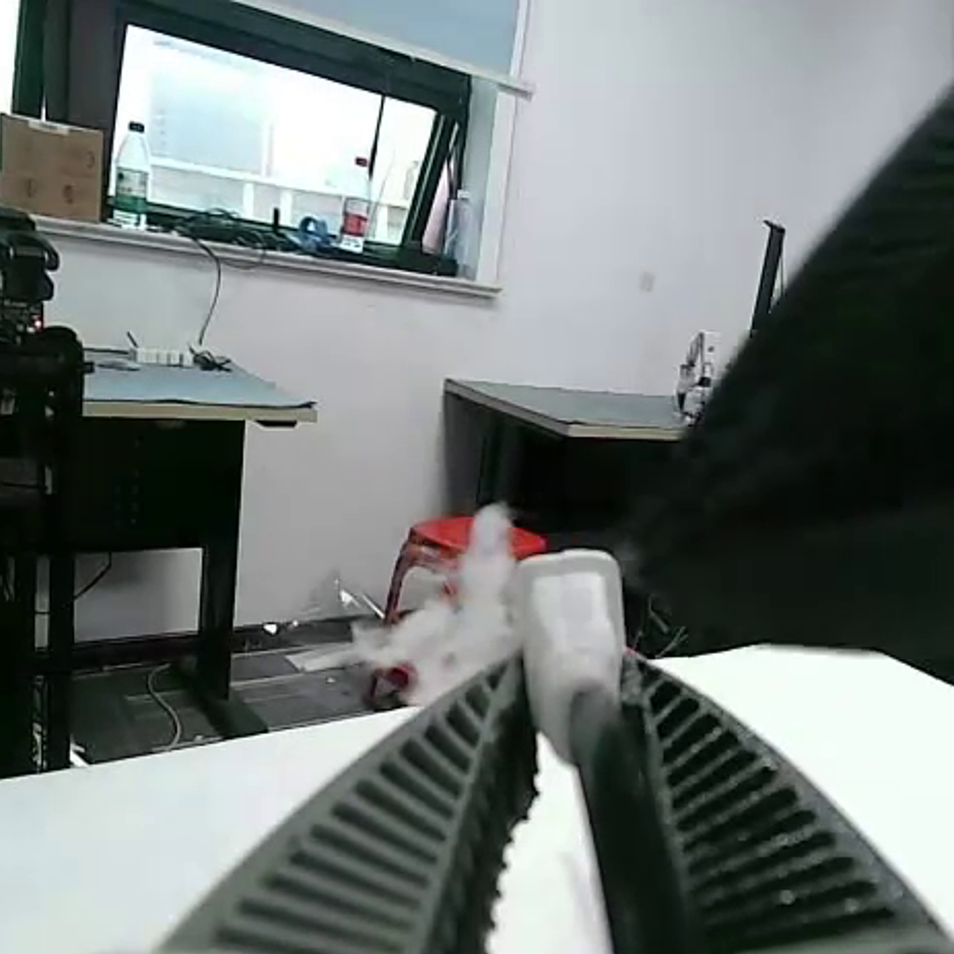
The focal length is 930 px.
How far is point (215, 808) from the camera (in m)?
0.428
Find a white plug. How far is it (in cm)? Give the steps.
Location: (567, 596)
Endpoints: (525, 663), (623, 649)
Span in pixels = √((623 - 525)² + (663 - 649)²) = 99 px
True span ≈ 1.3 cm
Depth = focal length · true span / span in pixels = 930 · 1.3 / 99 = 12.2 cm
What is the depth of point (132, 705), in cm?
188.3
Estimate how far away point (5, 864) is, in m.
0.373
